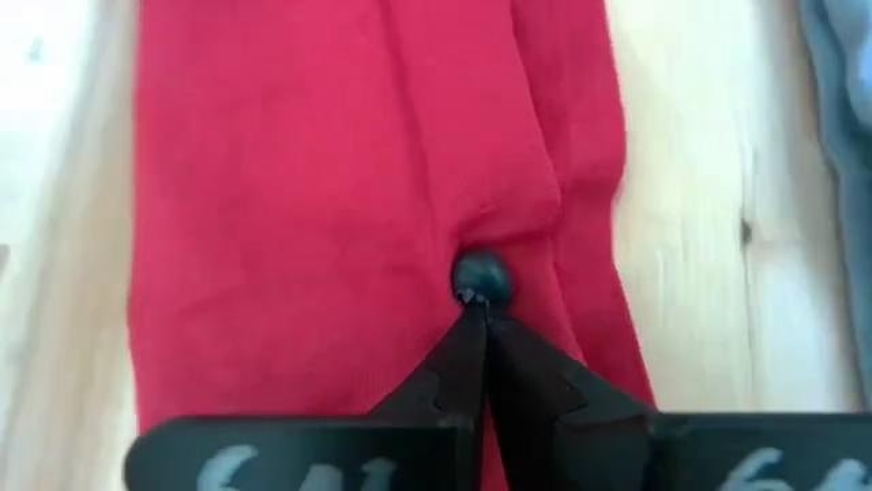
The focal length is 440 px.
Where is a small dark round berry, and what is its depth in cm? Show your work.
Position in the image: (480, 278)
Edge pixels: (453, 279), (510, 279)
Apparent size = 510 - 453 = 57 px
Actual size ≈ 1.4 cm
Depth = focal length × actual size / apparent size = 440 × 1.4 / 57 = 10.8 cm
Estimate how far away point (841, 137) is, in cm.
11.3
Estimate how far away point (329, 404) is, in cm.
11.3
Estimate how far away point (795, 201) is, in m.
0.116
